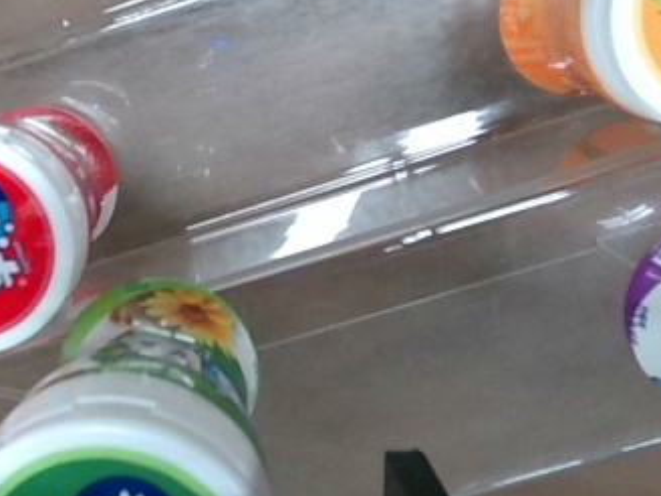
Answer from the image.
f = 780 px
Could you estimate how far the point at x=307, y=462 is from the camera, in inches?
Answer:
Approximately 8.7 in
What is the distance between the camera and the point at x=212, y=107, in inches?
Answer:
Approximately 13.1 in
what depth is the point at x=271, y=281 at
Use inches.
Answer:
Approximately 8.2 in
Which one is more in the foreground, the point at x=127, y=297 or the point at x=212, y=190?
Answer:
The point at x=127, y=297
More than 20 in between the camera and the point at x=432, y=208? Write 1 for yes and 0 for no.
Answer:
0
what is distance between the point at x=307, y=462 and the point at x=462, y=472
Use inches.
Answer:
Approximately 1.7 in
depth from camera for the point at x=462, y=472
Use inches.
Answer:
Approximately 8.9 in
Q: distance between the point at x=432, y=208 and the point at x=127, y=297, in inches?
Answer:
Approximately 3.5 in
